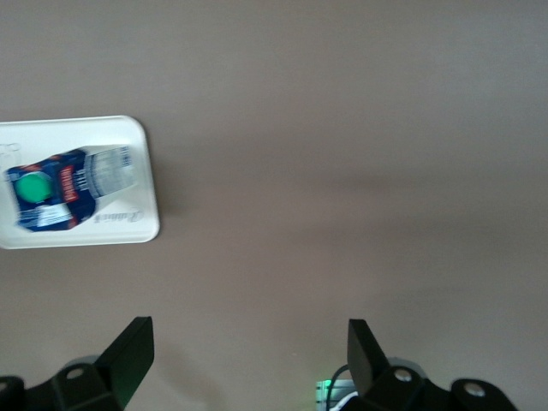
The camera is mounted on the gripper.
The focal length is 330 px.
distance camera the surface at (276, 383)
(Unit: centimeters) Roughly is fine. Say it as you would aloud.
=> Seventy-one centimetres
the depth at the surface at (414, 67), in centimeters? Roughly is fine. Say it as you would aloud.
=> Fifty-two centimetres
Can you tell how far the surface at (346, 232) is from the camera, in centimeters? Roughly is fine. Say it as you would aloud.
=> Sixty centimetres
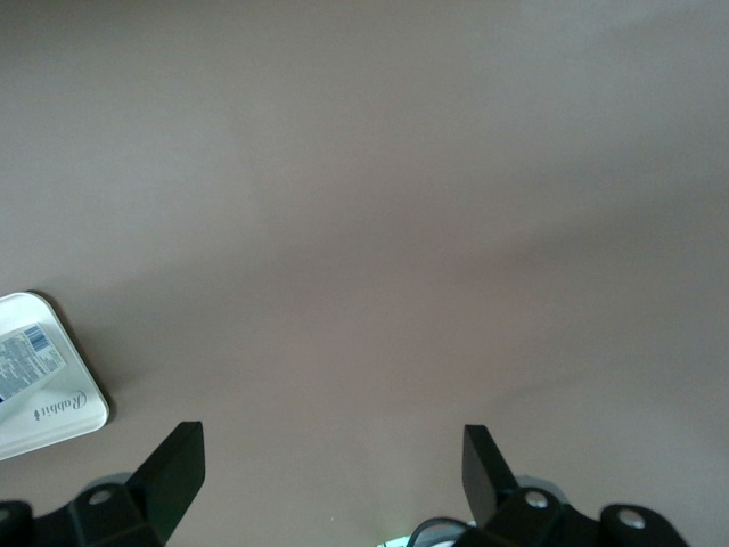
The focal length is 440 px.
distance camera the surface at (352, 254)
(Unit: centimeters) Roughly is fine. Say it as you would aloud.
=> Fifty-seven centimetres
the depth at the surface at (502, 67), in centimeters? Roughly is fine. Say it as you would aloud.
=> Fifty centimetres
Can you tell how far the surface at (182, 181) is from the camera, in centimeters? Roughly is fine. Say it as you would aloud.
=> Fifty-four centimetres
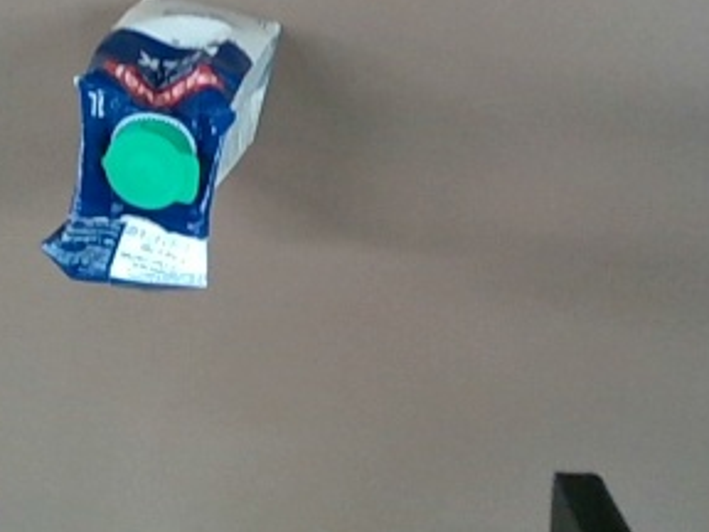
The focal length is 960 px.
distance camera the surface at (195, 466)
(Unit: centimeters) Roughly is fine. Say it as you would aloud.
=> Sixty-three centimetres
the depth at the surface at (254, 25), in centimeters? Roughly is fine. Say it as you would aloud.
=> Forty-eight centimetres
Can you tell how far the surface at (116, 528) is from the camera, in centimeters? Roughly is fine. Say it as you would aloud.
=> Sixty-five centimetres
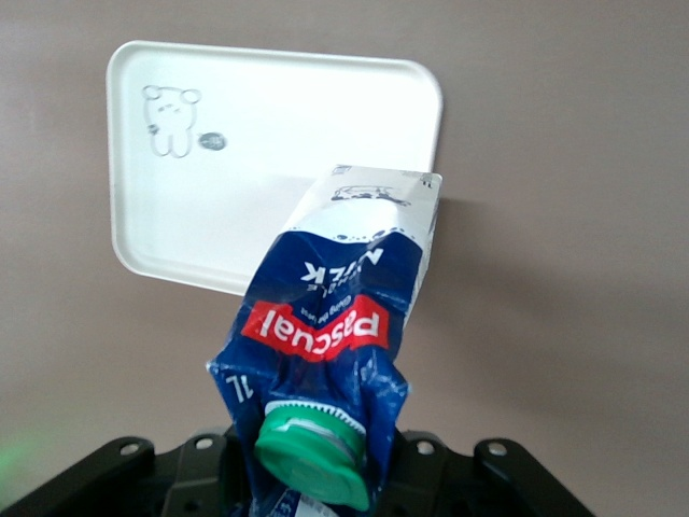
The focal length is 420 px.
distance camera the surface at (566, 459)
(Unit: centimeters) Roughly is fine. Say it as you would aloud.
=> Thirty-eight centimetres
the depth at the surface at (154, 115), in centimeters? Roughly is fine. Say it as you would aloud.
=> Forty centimetres
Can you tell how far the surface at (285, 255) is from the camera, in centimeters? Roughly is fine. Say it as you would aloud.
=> Sixteen centimetres
